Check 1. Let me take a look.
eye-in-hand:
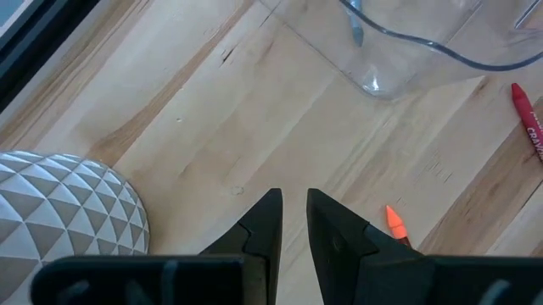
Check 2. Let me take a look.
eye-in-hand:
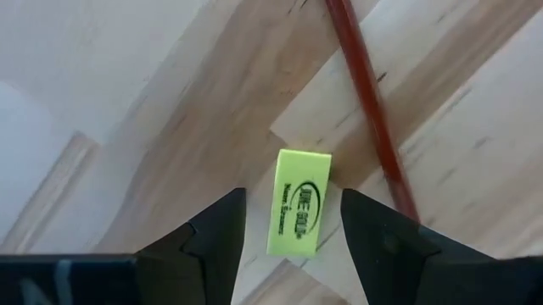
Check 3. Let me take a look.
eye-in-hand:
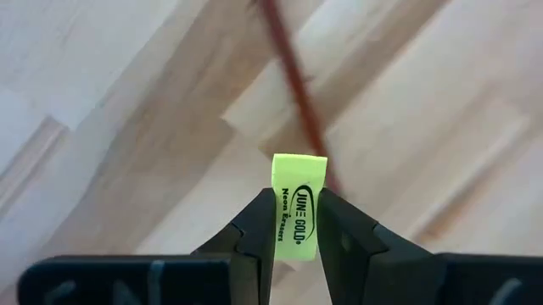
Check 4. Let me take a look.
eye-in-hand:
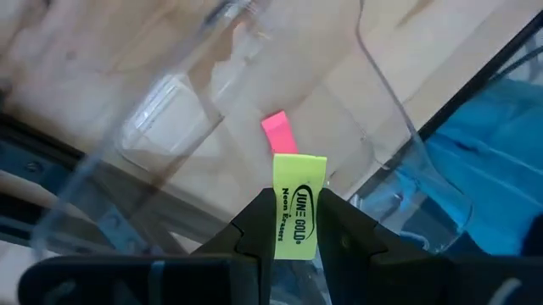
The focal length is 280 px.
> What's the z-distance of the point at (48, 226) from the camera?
Approx. 0.198 m.
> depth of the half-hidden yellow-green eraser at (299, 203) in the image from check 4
Approx. 0.104 m.
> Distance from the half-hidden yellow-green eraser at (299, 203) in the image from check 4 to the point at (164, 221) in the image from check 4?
Approx. 0.170 m.
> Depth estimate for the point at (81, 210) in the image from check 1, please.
Approx. 0.139 m.
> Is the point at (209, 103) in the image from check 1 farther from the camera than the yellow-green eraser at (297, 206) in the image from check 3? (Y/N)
Y.
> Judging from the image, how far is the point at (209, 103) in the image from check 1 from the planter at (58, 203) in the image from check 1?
Approx. 0.118 m.
